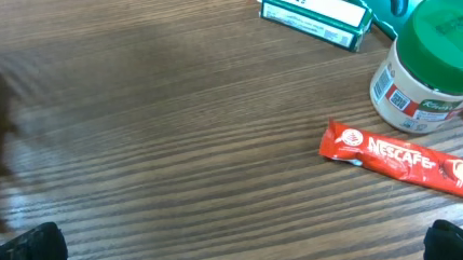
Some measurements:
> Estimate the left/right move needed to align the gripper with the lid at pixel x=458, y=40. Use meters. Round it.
I'd say 0.13 m to the right.
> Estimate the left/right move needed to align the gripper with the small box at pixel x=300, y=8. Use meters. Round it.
I'd say 0.05 m to the right.
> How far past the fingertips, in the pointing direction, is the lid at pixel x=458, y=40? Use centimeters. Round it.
About 14 cm.
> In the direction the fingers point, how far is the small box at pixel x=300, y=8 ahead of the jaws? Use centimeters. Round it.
About 24 cm.
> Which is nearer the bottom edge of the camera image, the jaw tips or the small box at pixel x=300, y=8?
The jaw tips are nearer the bottom of the camera image than the small box at pixel x=300, y=8.
